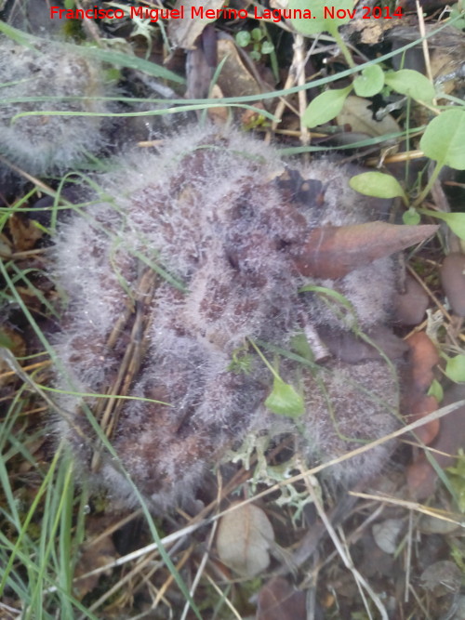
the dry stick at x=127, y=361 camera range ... 22.6cm
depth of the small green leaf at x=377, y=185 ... 22.3cm
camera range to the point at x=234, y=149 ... 22.9cm
